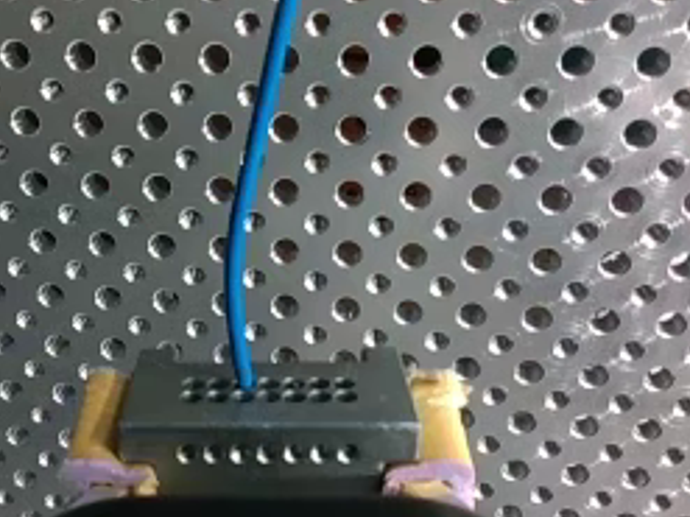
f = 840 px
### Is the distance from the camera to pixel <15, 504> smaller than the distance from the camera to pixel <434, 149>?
No

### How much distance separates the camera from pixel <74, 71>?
25.3cm

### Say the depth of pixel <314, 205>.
27.0cm

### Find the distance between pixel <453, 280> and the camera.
27.9cm

